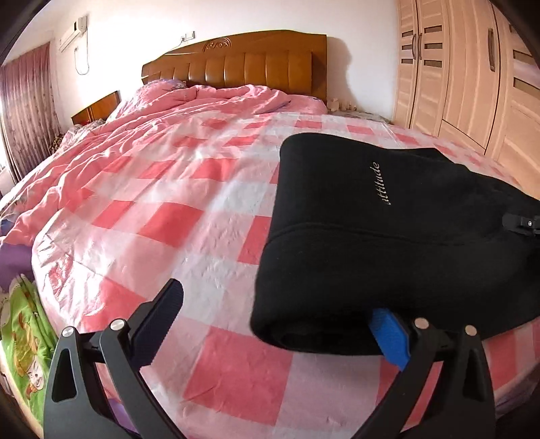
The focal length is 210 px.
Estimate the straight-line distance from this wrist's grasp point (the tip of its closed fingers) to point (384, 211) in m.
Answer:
0.09

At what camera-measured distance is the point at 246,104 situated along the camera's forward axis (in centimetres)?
89.0

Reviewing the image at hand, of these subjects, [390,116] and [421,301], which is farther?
[390,116]

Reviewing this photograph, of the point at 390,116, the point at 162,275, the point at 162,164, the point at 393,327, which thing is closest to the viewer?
the point at 393,327

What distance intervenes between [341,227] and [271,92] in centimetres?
131.7

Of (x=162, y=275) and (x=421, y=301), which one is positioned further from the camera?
(x=162, y=275)

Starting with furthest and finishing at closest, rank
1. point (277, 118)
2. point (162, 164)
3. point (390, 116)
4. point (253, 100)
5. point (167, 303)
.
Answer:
point (390, 116) → point (253, 100) → point (277, 118) → point (162, 164) → point (167, 303)

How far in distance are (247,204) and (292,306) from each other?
0.15 m

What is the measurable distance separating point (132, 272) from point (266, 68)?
1.66 meters

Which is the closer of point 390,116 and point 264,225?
point 264,225

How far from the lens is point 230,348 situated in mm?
112

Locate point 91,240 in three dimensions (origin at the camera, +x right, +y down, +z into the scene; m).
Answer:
(-0.217, 0.022, 0.185)

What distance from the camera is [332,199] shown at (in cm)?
13.4

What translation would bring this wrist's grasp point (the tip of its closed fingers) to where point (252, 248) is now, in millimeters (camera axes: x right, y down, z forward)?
(-14, -13, 42)

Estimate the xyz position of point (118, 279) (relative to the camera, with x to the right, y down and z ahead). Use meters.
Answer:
(-0.137, 0.052, 0.147)

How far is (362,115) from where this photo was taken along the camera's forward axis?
132.6 centimetres

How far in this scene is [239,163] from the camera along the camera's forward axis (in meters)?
0.28

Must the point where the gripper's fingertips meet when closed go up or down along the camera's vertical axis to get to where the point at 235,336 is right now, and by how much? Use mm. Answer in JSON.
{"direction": "down", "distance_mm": 39}

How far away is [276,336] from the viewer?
0.309 ft

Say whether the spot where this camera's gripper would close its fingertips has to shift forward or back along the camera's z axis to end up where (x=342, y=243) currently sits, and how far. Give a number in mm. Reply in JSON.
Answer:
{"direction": "back", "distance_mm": 27}

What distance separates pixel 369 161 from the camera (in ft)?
0.60

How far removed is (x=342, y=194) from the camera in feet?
0.46

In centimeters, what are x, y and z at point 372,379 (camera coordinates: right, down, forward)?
(6.3, 9.7, 8.9)

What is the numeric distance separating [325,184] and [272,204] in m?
0.08

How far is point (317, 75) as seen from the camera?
129.5 cm

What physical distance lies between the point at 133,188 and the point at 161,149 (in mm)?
125

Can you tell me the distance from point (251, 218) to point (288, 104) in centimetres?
114.1
